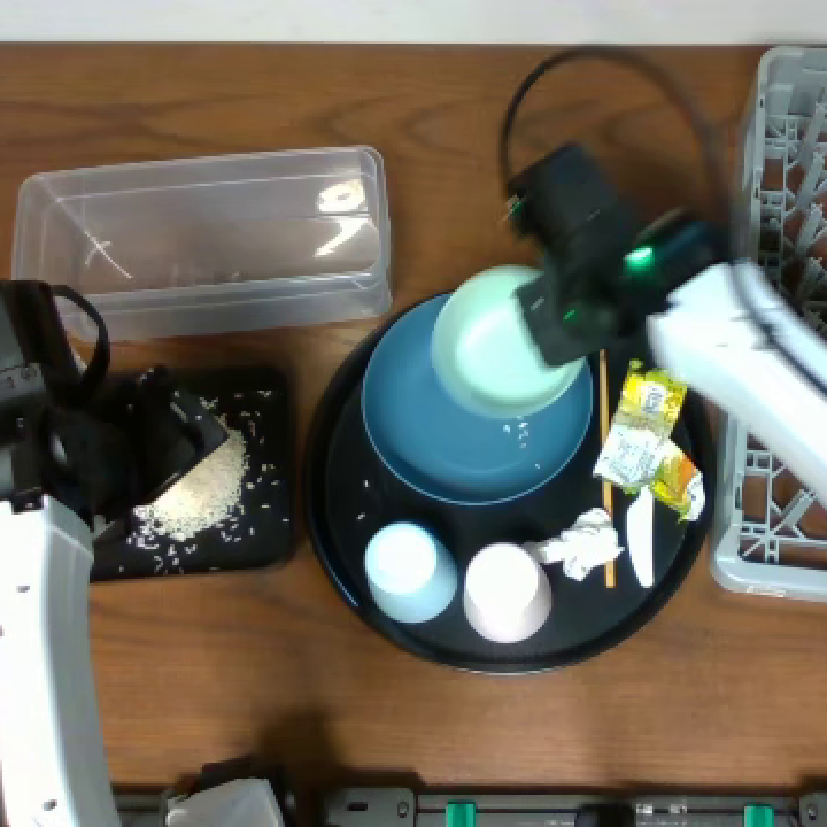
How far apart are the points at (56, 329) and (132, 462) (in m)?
0.10
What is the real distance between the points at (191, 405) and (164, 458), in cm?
4.1
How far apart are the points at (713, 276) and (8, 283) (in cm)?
37.3
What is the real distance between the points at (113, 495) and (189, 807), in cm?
21.5
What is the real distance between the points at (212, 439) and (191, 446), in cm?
2.2
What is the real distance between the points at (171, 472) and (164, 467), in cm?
0.5
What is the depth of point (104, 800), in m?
0.44
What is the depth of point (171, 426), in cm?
65.9
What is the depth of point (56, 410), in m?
0.51
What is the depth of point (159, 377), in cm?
68.6
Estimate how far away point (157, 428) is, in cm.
65.8
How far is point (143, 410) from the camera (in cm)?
65.8
